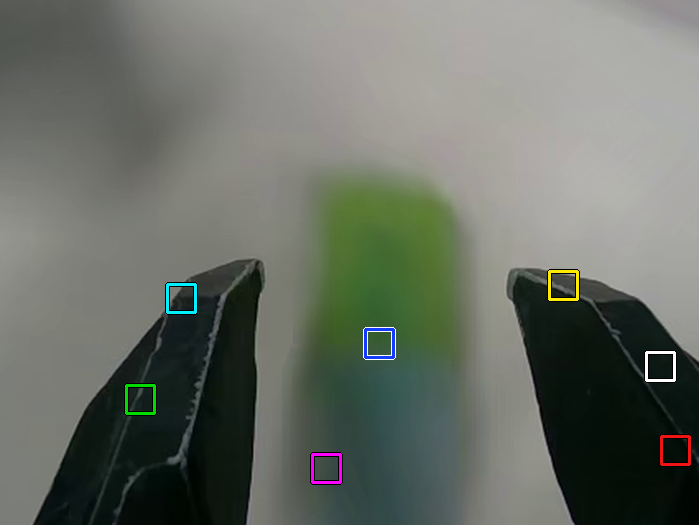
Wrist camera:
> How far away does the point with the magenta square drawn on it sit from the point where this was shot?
About 0.115 m
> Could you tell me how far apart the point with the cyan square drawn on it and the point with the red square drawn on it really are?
About 0.054 m
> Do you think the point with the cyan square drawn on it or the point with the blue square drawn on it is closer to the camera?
The point with the cyan square drawn on it
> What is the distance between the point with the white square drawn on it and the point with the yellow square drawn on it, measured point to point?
About 0.021 m
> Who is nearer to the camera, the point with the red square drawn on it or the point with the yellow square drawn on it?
The point with the red square drawn on it
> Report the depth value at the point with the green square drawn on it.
About 0.065 m
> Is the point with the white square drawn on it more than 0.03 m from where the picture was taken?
Yes
